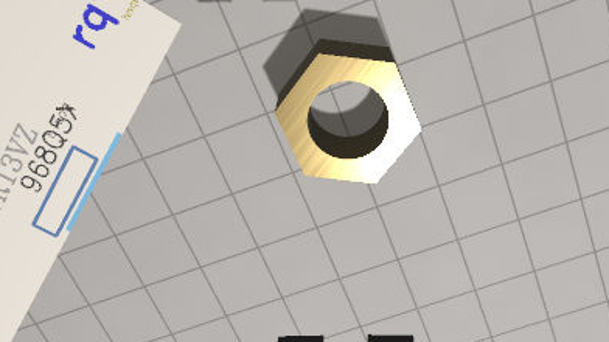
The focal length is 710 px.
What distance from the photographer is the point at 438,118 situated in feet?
0.767

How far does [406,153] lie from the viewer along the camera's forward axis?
239 mm

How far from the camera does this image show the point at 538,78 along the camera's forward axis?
0.227 m

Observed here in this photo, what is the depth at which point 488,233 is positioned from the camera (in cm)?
24.9

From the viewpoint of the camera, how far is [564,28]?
22.1 cm

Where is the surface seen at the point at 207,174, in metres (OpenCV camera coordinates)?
(-0.033, 0.001, 0.244)

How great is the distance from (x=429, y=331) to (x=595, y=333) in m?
0.064

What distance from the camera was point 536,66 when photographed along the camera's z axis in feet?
0.740

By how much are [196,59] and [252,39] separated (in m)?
0.019

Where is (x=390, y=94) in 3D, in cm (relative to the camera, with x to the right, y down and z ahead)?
(2.6, -2.3, 21.0)

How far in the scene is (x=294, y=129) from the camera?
0.215 m

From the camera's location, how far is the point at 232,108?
23.5 centimetres
